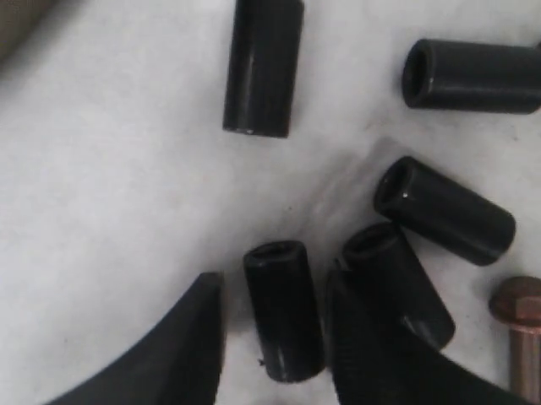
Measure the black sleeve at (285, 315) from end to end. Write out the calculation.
Real size ≈ 3.8 cm
Endpoints: (272, 242), (297, 382)
Size in pixels = sqrt((297 - 272)^2 + (382 - 242)^2) = 142 px
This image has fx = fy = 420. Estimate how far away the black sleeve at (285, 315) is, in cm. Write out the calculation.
Distance from the camera = focal length * real size / size in pixels = 420 * 3.8 / 142 = 11.2 cm
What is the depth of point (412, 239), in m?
0.132
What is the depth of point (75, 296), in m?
0.121
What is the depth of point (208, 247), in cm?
12.4
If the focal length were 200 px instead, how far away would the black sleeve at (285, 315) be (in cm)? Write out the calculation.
Distance from the camera = focal length * real size / size in pixels = 200 * 3.8 / 142 = 5.4 cm
